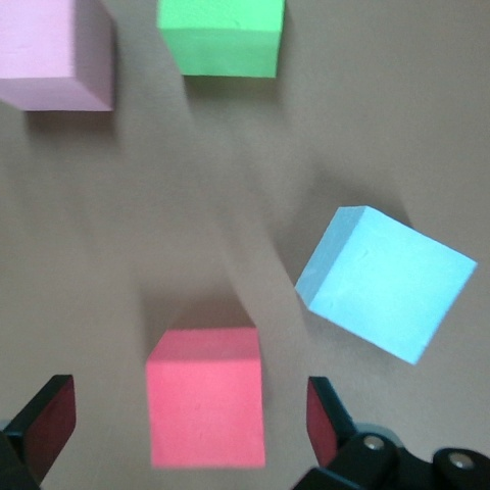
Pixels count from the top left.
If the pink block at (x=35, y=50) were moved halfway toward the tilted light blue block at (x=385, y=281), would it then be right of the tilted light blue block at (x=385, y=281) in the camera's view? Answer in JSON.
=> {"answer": "no"}
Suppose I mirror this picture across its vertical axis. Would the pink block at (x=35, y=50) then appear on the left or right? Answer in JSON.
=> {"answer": "right"}
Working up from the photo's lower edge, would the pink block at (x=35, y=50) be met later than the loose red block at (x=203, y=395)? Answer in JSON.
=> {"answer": "yes"}
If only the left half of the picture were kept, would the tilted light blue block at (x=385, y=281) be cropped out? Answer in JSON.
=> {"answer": "yes"}
